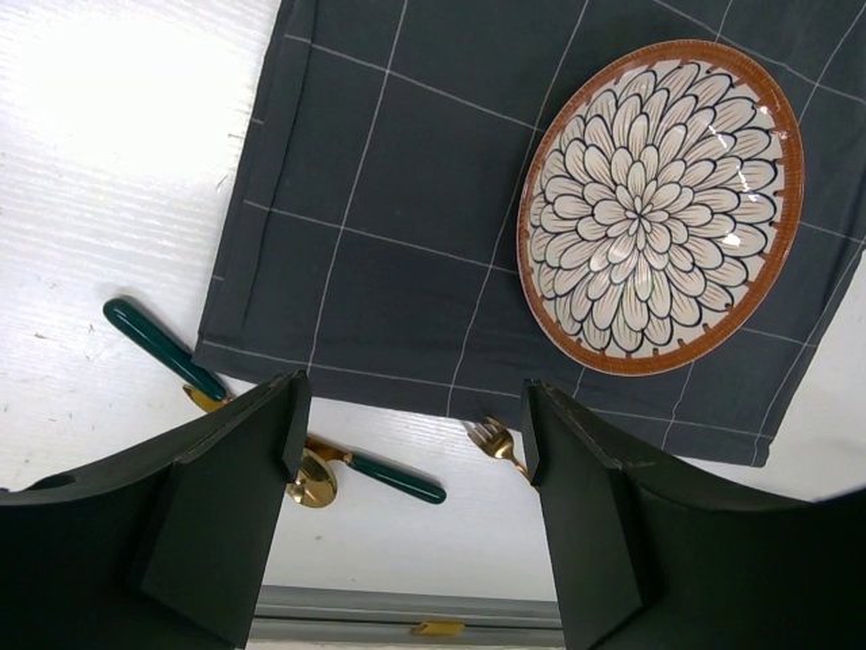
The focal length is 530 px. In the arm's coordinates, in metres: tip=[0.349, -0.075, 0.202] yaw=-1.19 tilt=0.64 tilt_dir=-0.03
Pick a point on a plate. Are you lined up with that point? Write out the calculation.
Plate: at (663, 197)
Where the gripper would land if it went straight down: (336, 268)
Gap right in the picture ~ 0.219 m
Gap up in the picture ~ 0.041 m
Picture right, in the arm's axes = (cos(yaw), sin(yaw)) = (cos(-1.19), sin(-1.19)) = (0.372, -0.928)
Picture up, in the arm's axes = (-sin(yaw), cos(yaw)) = (0.928, 0.372)
Move = gap right * picture right + gap up * picture up = 0.219 * (0.372, -0.928) + 0.041 * (0.928, 0.372) = (0.120, -0.188) m
Target = tip + move = (0.349, -0.075) + (0.120, -0.188) = (0.469, -0.263) m
Distance to move = sqrt(0.120**2 + (-0.188)**2) = 0.223 m
Lined up (within 0.02 m)? 0.223 >= 0.02, so no
